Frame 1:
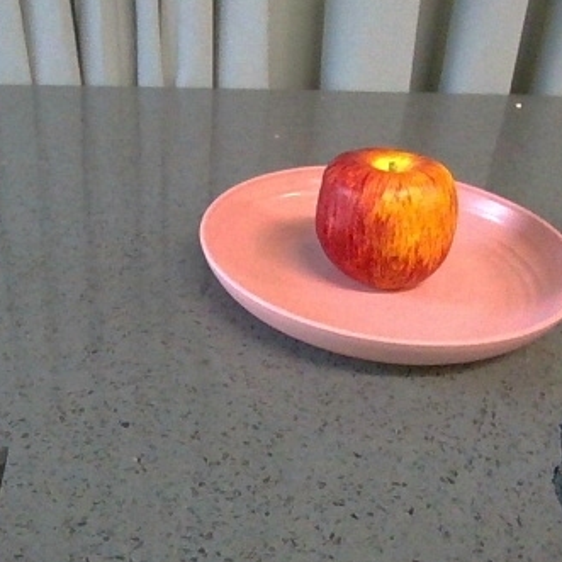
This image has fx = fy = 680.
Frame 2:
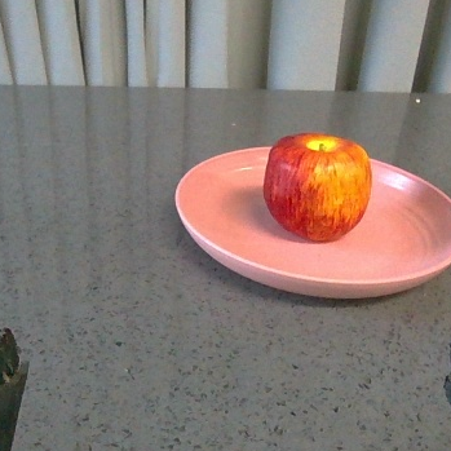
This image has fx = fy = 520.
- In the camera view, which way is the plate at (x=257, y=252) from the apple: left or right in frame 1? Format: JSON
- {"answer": "left"}
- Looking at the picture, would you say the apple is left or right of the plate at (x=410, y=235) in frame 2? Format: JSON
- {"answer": "left"}
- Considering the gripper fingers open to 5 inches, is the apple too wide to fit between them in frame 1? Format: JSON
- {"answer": false}
